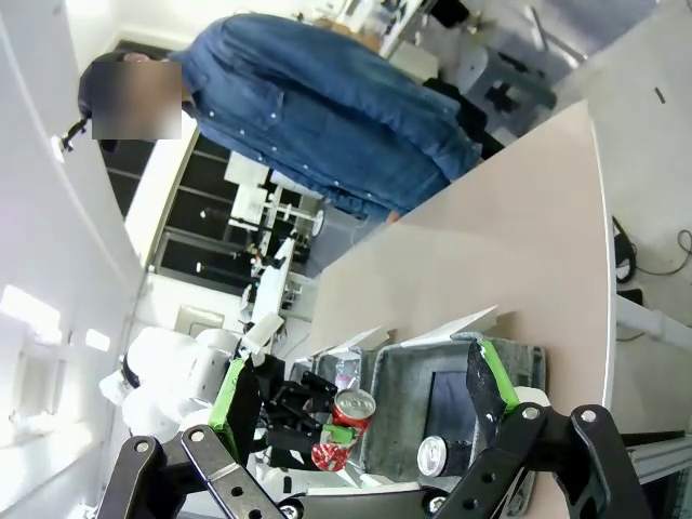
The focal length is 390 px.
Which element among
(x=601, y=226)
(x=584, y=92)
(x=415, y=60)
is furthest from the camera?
(x=415, y=60)

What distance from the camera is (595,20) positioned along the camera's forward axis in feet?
3.880

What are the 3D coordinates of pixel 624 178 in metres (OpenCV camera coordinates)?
(0.960, -0.311, 1.059)

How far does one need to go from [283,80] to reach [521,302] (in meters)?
0.608

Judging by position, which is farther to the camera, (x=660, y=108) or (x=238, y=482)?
(x=660, y=108)

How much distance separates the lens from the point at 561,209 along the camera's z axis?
461mm

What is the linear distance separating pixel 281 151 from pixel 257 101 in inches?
5.53

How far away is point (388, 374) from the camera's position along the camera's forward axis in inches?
24.39

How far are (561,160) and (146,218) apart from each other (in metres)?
5.084

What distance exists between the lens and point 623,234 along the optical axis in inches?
40.08

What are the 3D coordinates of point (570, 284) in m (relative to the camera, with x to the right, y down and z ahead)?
(0.278, 0.016, 0.420)

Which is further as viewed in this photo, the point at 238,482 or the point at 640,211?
the point at 640,211

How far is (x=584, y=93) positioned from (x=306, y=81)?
125.0 cm

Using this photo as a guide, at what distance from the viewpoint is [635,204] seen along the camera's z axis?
39.58 inches

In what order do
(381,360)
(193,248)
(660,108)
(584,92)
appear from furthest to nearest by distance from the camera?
(193,248)
(584,92)
(660,108)
(381,360)

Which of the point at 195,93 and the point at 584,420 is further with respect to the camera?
the point at 195,93

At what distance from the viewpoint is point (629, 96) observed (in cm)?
104.0

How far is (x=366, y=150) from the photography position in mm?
831

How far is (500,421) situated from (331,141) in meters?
0.786

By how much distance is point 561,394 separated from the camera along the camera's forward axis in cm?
38.5

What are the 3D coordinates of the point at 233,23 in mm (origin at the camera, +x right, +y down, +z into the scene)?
(-214, -501, 671)

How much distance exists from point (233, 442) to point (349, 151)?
79.0 cm

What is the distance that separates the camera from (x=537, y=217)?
1.656ft
